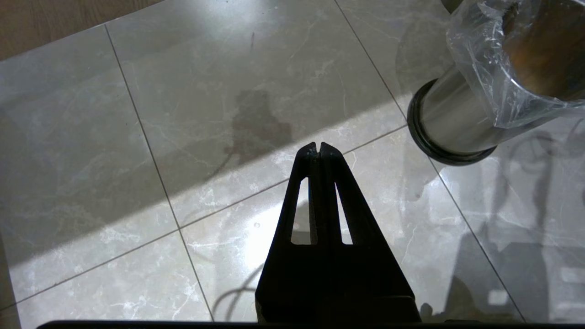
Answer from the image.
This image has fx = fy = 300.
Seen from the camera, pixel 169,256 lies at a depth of 66 centimetres.
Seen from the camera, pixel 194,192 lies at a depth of 69 centimetres.
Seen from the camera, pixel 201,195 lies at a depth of 69 centimetres.
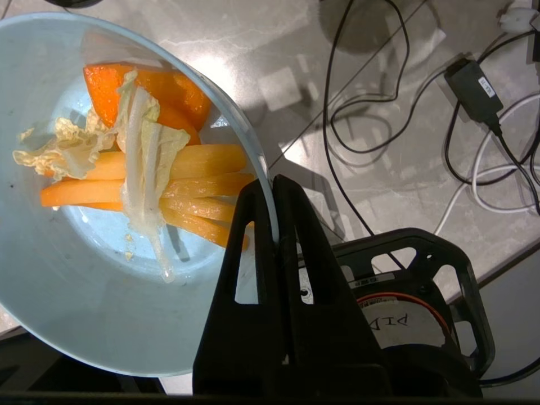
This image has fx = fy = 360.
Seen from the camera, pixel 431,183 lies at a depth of 78 centimetres.
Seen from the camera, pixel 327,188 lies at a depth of 78 centimetres.
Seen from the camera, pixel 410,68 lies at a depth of 69 centimetres.
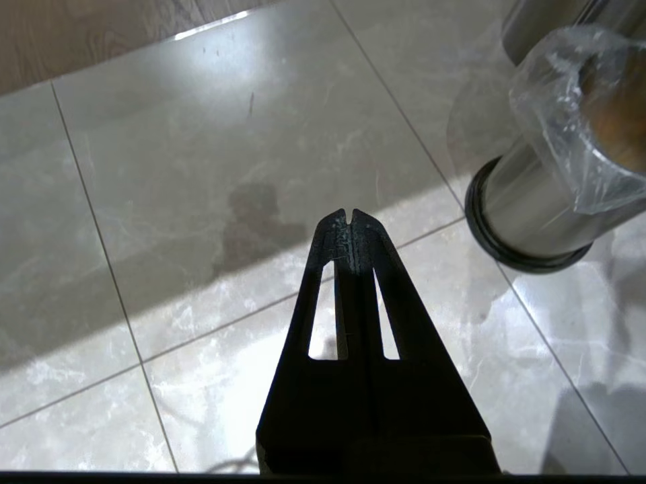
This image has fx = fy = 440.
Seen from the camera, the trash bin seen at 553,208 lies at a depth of 62 centimetres.
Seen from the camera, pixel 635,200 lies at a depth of 47 centimetres.
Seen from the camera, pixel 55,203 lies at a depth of 77 centimetres.
